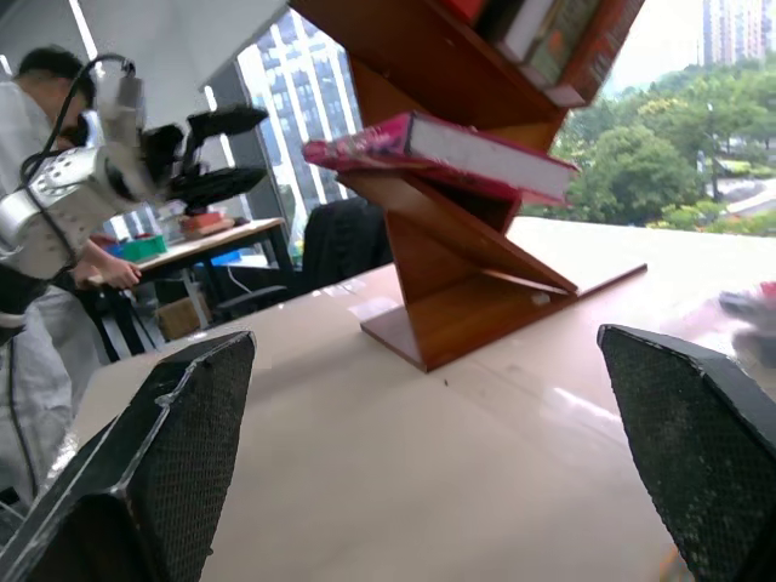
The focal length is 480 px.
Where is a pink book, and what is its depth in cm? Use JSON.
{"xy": [483, 164], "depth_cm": 36.1}
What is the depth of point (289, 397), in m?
0.469
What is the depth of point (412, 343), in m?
0.495
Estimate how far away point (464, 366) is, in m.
0.438
